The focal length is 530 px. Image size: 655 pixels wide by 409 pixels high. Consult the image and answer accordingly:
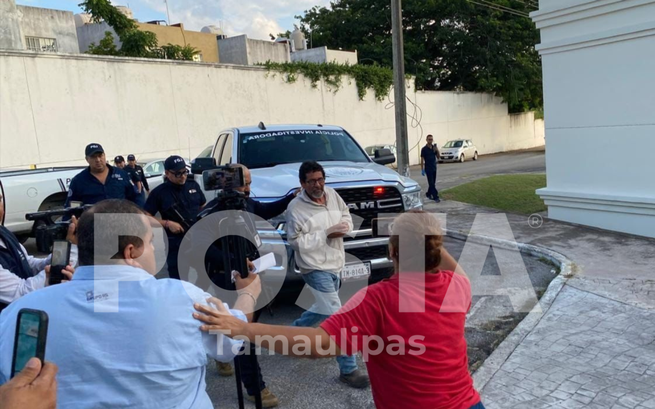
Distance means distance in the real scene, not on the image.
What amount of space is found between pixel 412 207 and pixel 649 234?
14.8ft

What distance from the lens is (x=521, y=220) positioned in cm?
1000

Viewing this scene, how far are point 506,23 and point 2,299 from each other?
37385 mm

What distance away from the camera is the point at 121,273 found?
1.87 meters

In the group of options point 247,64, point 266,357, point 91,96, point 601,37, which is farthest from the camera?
point 247,64

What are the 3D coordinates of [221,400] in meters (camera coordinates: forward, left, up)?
(4.02, 0.80, -1.47)

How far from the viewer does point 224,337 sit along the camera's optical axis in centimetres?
201

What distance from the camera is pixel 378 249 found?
564 centimetres

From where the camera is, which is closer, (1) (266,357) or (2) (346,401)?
(2) (346,401)

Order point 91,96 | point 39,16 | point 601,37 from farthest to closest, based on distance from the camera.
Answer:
1. point 39,16
2. point 91,96
3. point 601,37

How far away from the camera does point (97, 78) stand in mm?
18766

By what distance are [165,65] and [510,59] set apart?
24.5 m

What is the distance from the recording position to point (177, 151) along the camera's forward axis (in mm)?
21219

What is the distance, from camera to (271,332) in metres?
2.13

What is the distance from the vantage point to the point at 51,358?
5.77ft

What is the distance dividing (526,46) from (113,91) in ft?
93.7

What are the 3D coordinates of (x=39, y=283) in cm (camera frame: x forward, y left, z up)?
(284, 153, -42)

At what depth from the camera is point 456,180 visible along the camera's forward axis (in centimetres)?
1959

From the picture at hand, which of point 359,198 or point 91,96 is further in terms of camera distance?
point 91,96

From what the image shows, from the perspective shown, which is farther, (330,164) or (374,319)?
(330,164)

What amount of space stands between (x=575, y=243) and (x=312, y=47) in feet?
118

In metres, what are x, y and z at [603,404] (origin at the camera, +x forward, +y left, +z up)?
(3.62, -1.87, -1.36)

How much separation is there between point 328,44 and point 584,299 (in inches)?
1472
